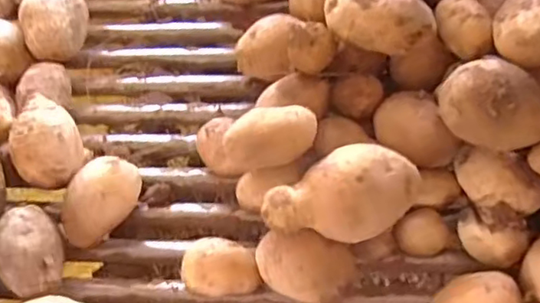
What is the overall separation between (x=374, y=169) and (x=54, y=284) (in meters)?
0.24

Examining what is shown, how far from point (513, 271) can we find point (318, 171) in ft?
0.49

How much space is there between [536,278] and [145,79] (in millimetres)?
350

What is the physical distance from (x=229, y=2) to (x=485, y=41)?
241mm

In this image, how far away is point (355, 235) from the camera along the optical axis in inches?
15.82

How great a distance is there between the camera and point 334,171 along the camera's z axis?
39.4cm

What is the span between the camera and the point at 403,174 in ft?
1.30

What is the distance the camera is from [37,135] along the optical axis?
1.456 ft

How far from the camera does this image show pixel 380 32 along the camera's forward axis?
1.392ft

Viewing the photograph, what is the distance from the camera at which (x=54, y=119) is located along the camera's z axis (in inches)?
17.91

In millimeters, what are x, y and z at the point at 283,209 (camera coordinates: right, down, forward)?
(8, 37, 399)

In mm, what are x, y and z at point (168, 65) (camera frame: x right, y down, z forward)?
(-96, -81, 531)

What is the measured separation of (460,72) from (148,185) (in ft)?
0.84

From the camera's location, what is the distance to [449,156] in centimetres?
42.3

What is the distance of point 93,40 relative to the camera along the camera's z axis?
0.55m

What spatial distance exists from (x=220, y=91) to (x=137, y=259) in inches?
6.35

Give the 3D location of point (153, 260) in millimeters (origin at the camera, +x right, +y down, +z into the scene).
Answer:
(-91, 82, 460)

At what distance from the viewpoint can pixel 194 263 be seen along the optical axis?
0.42m
